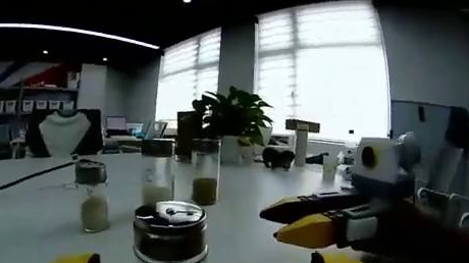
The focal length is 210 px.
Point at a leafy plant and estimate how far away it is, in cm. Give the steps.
Location: (236, 114)
Edges: (194, 108), (269, 118)
Apparent span = √((269 - 194)² + (118 - 108)²) = 76 px
Actual span ≈ 37.4 cm
Depth = focal length · actual span / apparent span = 210 · 37.4 / 76 = 103.3 cm
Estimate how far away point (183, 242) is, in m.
0.107
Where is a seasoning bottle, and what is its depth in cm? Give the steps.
Location: (158, 162)
Edges: (142, 171), (173, 171)
Apparent span = 173 - 142 = 31 px
Actual span ≈ 4.8 cm
Depth = focal length · actual span / apparent span = 210 · 4.8 / 31 = 32.5 cm
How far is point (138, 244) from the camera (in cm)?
11.1
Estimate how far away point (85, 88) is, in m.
4.208
